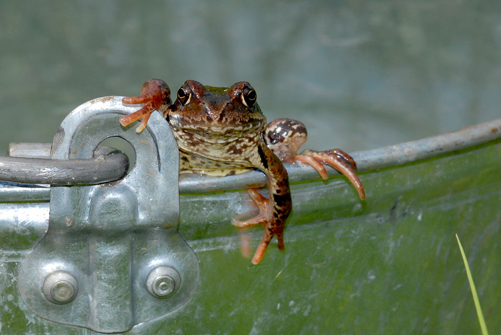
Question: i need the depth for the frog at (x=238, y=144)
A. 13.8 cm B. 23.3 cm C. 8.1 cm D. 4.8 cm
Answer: B. 23.3 cm

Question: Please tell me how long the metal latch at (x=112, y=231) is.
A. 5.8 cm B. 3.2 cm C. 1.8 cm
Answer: A. 5.8 cm

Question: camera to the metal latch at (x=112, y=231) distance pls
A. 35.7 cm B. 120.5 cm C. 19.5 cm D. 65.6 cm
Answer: C. 19.5 cm

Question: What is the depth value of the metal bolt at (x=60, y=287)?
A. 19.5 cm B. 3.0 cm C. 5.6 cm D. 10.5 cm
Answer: A. 19.5 cm

